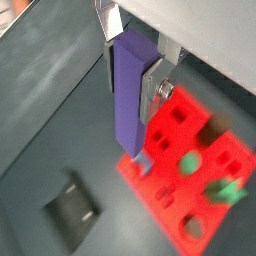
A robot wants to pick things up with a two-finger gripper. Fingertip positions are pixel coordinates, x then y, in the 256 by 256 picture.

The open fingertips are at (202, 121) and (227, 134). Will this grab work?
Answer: Yes

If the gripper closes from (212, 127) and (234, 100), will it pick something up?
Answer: No

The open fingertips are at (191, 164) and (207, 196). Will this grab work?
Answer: No

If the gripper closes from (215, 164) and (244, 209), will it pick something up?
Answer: Yes

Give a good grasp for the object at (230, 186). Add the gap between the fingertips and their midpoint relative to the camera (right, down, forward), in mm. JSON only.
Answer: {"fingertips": [[214, 174], [232, 208]], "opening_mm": 50, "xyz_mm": [179, 87, 282]}

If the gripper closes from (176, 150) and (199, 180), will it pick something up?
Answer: Yes

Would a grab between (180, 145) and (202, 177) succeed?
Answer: Yes

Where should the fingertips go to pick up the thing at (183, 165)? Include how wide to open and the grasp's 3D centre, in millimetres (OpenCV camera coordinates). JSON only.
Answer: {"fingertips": [[179, 152], [195, 178]], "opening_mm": 53, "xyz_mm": [141, 63, 352]}

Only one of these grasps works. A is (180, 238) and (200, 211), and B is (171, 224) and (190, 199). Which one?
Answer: A

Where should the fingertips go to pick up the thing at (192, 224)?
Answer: [[187, 242], [195, 209]]

